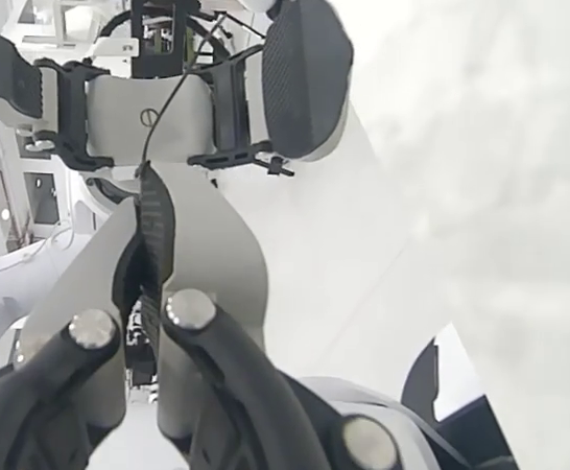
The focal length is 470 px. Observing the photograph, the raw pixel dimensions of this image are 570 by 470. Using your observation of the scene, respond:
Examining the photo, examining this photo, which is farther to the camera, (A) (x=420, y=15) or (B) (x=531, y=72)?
(A) (x=420, y=15)

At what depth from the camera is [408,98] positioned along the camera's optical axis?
37.3cm

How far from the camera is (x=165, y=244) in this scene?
0.098 meters

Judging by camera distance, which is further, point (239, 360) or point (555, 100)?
point (555, 100)

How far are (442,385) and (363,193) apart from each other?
1.108 metres

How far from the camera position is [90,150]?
0.216 metres

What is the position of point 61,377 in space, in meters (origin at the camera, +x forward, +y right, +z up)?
(0.070, -0.036, -0.023)

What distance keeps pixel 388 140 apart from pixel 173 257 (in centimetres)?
33.3

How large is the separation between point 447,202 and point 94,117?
0.741 feet

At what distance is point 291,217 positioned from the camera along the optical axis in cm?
267.7

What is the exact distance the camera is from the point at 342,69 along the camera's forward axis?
14.8cm

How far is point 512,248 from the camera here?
278 mm

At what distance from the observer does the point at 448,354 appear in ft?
2.718

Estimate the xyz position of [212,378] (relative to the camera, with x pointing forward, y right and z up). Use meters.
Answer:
(0.077, -0.013, -0.023)

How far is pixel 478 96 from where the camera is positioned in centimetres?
30.0

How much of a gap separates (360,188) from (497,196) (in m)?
1.620

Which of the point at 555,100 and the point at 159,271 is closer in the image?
the point at 159,271

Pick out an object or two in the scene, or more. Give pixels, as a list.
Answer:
- zip tie (153, 133)
